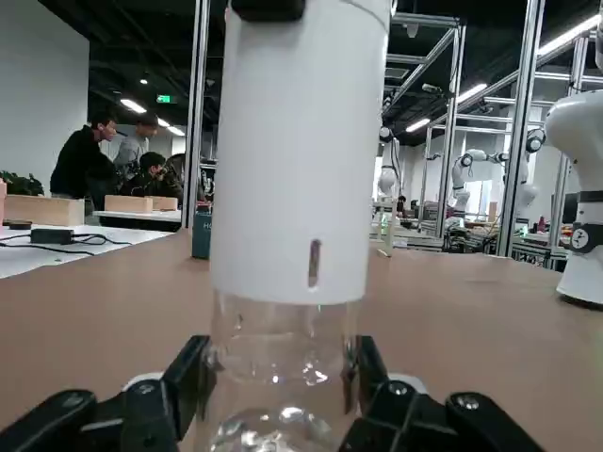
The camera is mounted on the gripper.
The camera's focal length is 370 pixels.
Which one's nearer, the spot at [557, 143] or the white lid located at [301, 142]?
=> the white lid located at [301, 142]
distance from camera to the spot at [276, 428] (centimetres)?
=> 12 centimetres
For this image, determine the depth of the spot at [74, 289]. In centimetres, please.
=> 51 centimetres
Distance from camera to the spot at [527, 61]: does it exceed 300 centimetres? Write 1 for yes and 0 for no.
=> 0
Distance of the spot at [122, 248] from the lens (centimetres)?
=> 88 centimetres
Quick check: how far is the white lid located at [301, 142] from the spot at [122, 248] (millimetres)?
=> 886 millimetres
